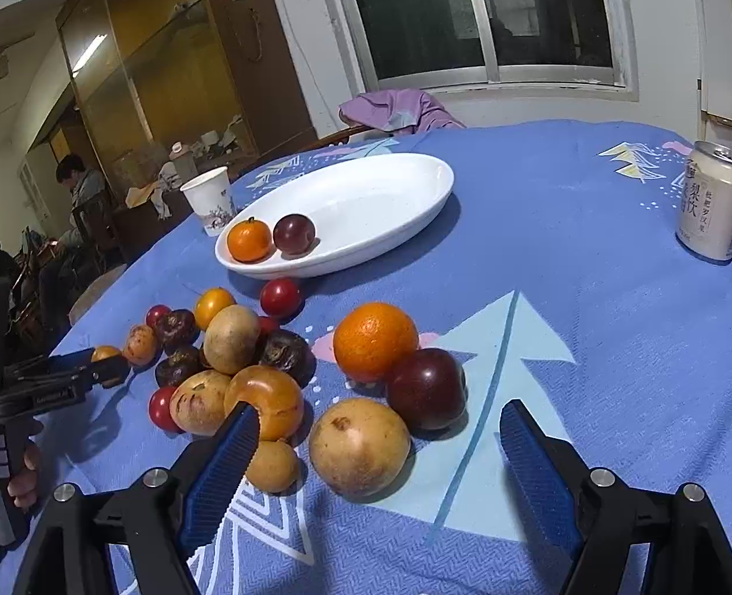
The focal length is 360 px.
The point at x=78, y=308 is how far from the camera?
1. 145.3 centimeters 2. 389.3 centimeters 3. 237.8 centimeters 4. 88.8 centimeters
1
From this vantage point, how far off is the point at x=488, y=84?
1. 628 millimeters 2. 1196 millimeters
2
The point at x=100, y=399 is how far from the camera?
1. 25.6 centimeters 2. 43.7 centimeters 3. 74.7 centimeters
1
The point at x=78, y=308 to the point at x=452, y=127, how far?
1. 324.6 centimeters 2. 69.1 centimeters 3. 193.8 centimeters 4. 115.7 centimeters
3
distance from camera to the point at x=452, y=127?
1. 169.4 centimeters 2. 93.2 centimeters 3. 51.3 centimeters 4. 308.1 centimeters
2
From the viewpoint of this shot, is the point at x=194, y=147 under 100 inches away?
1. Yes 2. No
1
